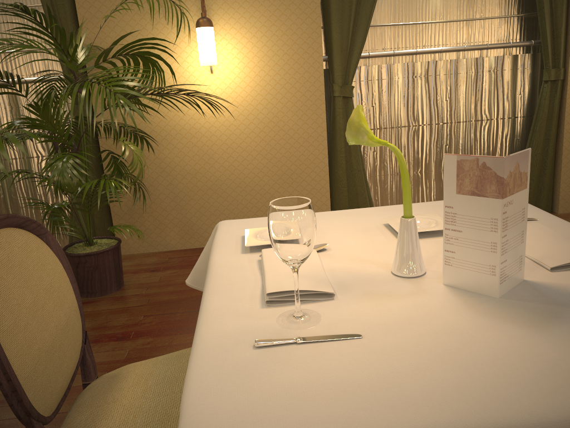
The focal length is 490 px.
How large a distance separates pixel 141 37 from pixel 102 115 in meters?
1.29

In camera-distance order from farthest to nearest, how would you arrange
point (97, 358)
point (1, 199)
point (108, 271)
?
point (1, 199)
point (108, 271)
point (97, 358)

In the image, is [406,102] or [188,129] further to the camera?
[406,102]

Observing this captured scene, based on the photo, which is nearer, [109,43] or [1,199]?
[109,43]

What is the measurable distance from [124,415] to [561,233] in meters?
1.16

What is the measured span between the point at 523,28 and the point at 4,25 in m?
3.85

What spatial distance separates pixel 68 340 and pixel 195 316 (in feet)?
4.89

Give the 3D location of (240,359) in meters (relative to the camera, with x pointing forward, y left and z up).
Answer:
(0.81, 0.07, -0.24)

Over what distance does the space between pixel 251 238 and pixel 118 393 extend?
51 cm

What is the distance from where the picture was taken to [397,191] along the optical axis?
4.00 m

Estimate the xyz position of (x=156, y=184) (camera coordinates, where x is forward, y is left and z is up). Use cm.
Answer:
(365, 95, 22)

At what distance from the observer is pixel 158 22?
337cm

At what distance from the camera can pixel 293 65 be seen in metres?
3.52

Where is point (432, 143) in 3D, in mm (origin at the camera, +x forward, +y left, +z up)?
(3928, -1172, 560)

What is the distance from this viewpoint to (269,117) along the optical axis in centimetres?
359

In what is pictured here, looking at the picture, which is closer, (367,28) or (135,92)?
(135,92)

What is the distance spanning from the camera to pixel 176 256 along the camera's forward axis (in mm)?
3640

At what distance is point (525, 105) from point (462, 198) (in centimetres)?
344

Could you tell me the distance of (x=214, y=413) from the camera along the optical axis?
0.68 m

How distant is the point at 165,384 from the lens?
1203 mm

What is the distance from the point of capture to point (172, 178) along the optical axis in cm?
365

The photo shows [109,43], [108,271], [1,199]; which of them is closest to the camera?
[108,271]

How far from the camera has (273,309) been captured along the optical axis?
98 cm
